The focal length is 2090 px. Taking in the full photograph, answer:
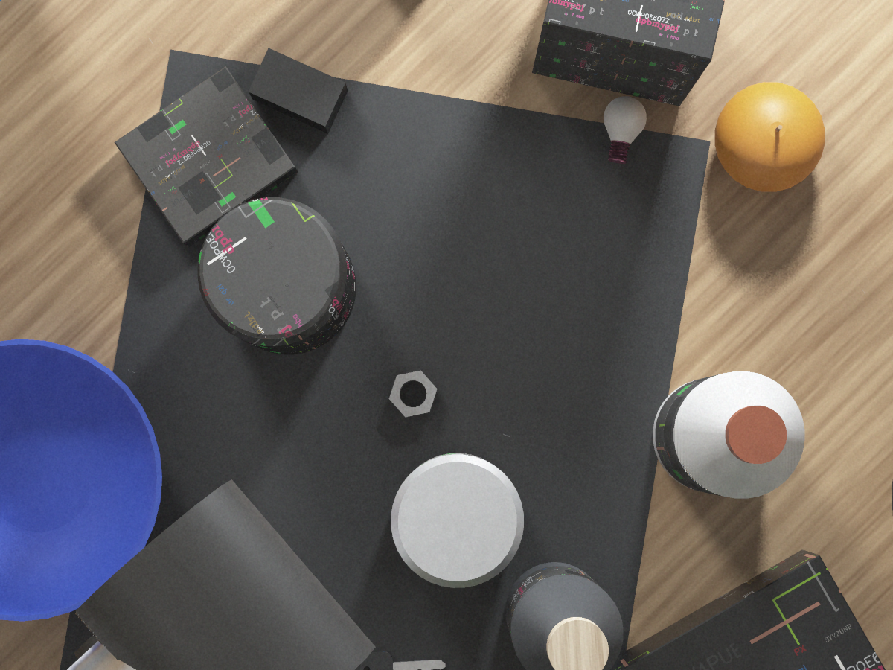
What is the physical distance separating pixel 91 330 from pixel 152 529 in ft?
0.457

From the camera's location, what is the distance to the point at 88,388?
125.3 centimetres

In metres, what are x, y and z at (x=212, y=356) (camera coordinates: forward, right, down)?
(1.274, -0.142, 0.013)

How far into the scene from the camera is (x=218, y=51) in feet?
4.212

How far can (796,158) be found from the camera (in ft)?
4.018

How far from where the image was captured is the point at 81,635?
1266 millimetres

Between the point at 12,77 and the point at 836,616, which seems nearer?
the point at 836,616

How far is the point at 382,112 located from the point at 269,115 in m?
0.069

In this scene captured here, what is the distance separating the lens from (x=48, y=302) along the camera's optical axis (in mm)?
1276

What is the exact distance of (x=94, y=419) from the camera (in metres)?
1.264

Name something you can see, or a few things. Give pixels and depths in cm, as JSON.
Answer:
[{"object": "block", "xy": [298, 90], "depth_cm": 125.1}, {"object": "bulb", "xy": [623, 125], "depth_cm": 125.6}]

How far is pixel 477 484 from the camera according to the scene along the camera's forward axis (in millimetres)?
1160

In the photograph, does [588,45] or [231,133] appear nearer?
[588,45]

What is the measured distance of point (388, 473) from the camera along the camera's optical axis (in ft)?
4.168

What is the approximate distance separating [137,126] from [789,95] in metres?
0.388

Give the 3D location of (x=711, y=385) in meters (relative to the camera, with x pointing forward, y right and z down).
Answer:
(1.128, 0.143, 0.027)

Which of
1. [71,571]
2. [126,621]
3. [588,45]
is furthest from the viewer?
[71,571]

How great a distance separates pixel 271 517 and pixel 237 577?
502 mm
